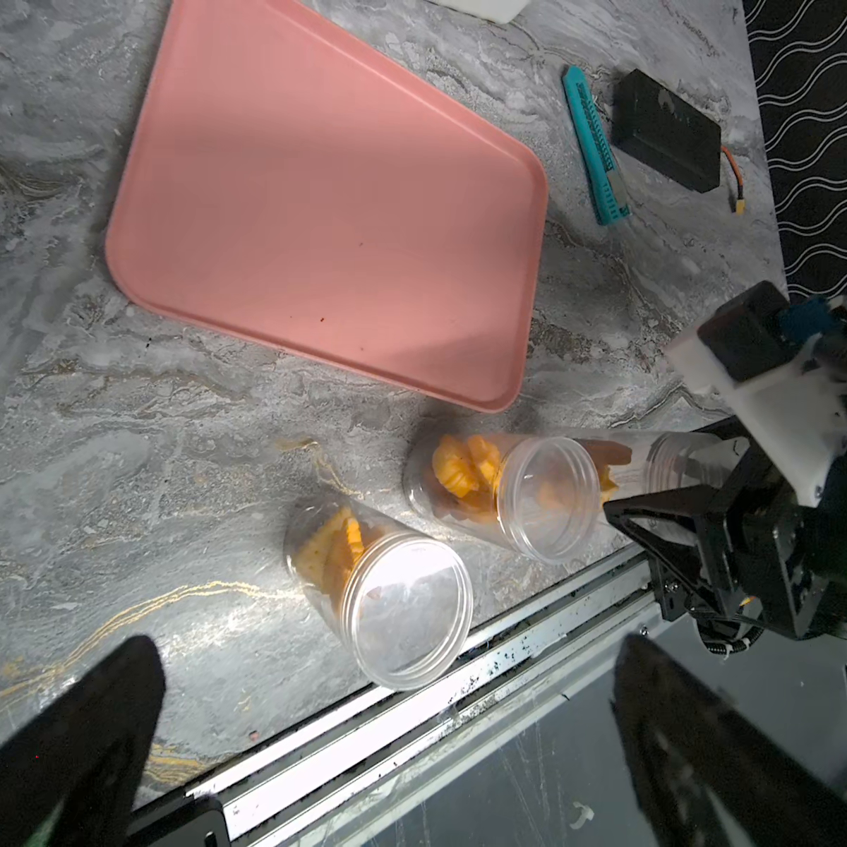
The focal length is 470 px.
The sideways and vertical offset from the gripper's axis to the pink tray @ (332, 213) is 1.6 in left and 1.9 in up.
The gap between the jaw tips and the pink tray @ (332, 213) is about 11.5 in.
